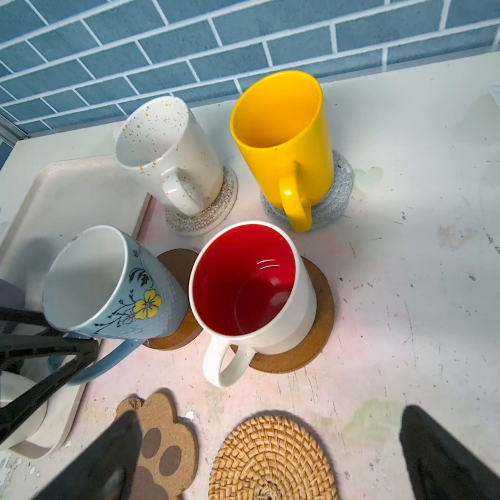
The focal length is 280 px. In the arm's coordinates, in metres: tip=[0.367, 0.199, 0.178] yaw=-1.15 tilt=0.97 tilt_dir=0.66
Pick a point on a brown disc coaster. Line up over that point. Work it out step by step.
Brown disc coaster: at (178, 259)
Going straight down, the gripper lands at: (329, 416)
Offset right in the image ≈ -0.158 m
Offset up in the image ≈ 0.154 m
Image right, in the arm's axes = (cos(yaw), sin(yaw)) = (cos(-1.15), sin(-1.15)) = (0.408, -0.913)
Image up, in the arm's axes = (-sin(yaw), cos(yaw)) = (0.913, 0.408)
Move = offset right × image right + offset up × image up = -0.158 × (0.408, -0.913) + 0.154 × (0.913, 0.408) = (0.076, 0.207) m
New position = tip + move = (0.367, 0.199) + (0.076, 0.207) = (0.443, 0.406) m
Distance to move = √(0.076² + 0.207²) = 0.221 m
Lined up to begin with (within 0.02 m)? 0.221 ≥ 0.02, so no
